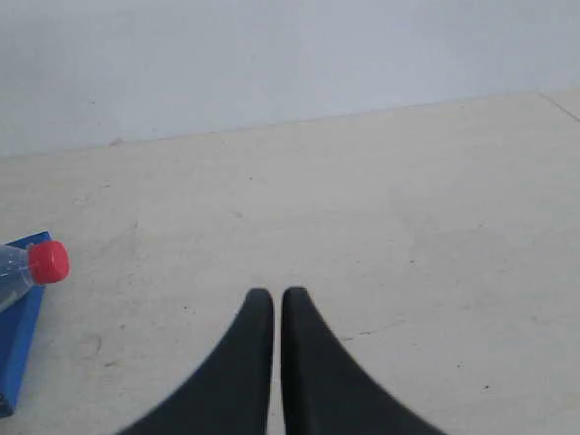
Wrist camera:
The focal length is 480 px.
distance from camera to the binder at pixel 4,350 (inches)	13.7
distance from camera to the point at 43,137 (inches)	26.5
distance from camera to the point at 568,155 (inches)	20.4
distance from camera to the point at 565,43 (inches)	24.6
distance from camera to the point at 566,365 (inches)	12.4
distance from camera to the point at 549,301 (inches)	14.1
